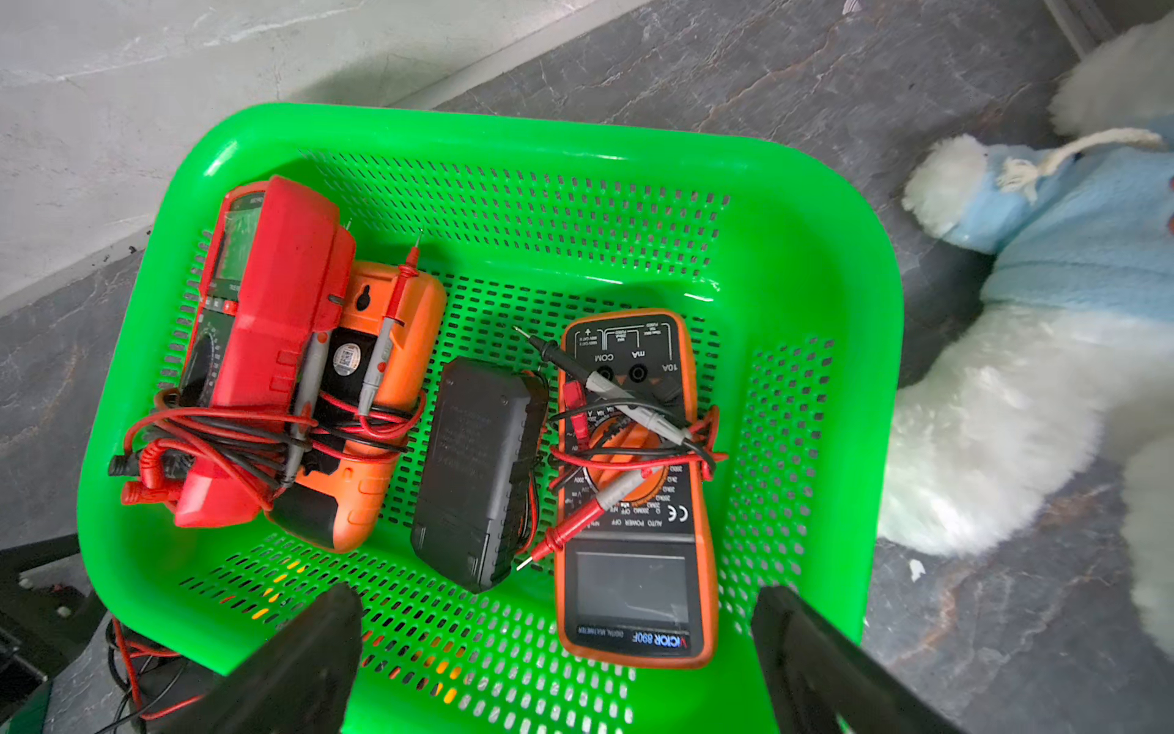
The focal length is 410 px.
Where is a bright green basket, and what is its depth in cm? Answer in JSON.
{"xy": [572, 220], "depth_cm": 23.3}
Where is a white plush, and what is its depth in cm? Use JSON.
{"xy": [1049, 388], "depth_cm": 17.4}
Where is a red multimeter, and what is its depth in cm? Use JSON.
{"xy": [279, 261], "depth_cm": 20.9}
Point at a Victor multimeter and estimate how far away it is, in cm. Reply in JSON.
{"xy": [633, 569], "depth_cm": 20.7}
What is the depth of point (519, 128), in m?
0.195
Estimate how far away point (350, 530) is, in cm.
24.3
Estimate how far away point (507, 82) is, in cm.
31.1
